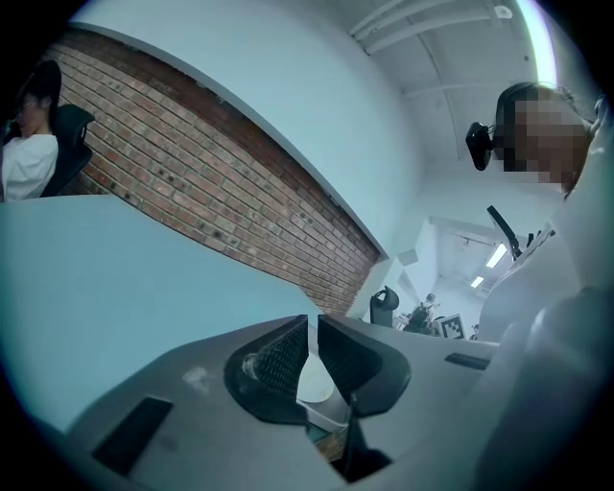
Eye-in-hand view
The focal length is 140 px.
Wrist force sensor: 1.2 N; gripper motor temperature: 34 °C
**closest to cam between point [275, 283] and point [429, 215]? Reply in plain English.**
Between point [275, 283] and point [429, 215], the one that comes first in depth is point [275, 283].

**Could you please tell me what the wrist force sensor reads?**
The wrist force sensor reads 1.2 N.

**Judge whether point [346, 224] lies more than 250 cm away from the camera. Reply YES or NO.**
NO

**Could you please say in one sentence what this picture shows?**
A wide-angle view from a gripper shows its dark jaws in front, with a brick wall, pale partitions and people in an indoor room behind.

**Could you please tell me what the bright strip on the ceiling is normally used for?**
It is normally used to light the room.

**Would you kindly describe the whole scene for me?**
The gripper's dark jaws point into an indoor room with a red-brown brick wall running diagonally across the view. A person in a white top sits on a dark chair at the left, and another person with a blurred-out face is at the upper right. The ceiling is white with pipes and bright strip lights, and more of the room can be seen in the distance.

**Find the depth of point [364, 126]. Reply in plain English.**
Point [364, 126] is at a depth of 85.1 cm.

**Do you think point [194, 141] or the point @ [316, 379] is closer to the camera? Reply in plain English.**
Of point [194, 141] and the point @ [316, 379], nearest the camera position is the point @ [316, 379].

